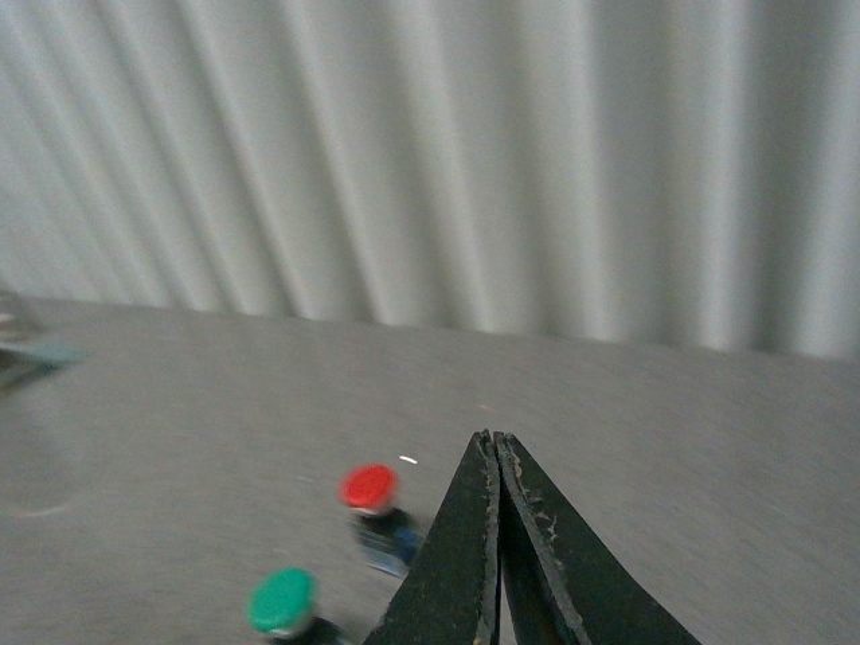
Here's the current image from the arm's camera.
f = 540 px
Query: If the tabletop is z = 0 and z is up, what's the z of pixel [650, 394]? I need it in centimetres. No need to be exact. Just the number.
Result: 0
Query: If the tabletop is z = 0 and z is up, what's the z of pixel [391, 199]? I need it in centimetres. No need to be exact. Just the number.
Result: 18
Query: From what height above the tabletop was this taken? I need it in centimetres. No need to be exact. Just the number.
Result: 32
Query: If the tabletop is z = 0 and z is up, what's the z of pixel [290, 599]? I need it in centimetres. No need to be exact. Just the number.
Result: 9
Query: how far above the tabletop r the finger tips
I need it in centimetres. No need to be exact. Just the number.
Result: 25
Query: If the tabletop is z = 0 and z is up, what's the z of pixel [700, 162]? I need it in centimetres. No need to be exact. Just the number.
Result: 18
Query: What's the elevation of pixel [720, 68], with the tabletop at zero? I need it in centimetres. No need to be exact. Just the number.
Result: 26
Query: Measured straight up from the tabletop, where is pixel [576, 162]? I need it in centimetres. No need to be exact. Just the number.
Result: 19
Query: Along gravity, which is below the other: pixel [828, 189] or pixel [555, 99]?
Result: pixel [828, 189]
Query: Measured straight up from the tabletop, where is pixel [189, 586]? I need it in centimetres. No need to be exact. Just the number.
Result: 0
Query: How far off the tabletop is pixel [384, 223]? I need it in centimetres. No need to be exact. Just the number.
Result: 15
